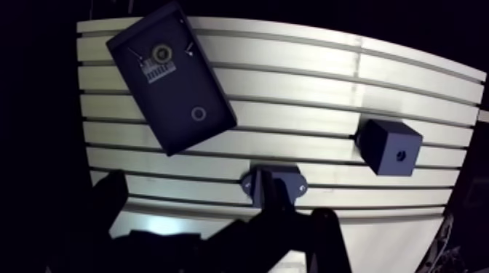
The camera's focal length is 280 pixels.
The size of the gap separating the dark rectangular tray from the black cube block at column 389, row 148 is 8.2 inches.
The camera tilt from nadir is 21°.
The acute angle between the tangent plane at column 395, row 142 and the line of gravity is 89°.
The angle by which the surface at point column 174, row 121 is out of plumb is 88°.
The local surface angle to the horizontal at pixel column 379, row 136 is 85°.
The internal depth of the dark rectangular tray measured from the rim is 0.9 inches.
